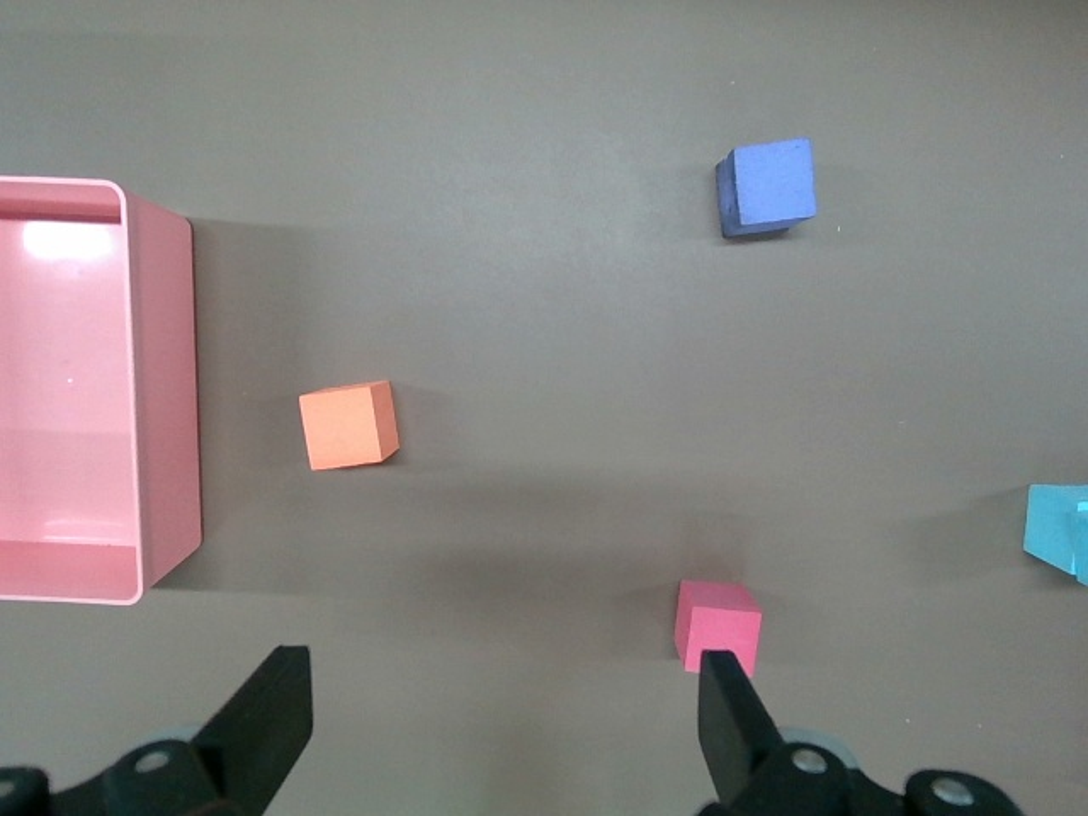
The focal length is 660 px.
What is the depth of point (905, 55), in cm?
54.1
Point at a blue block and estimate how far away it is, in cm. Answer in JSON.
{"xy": [765, 179], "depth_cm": 50.1}
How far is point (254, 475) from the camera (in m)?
0.60
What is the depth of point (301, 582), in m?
0.61
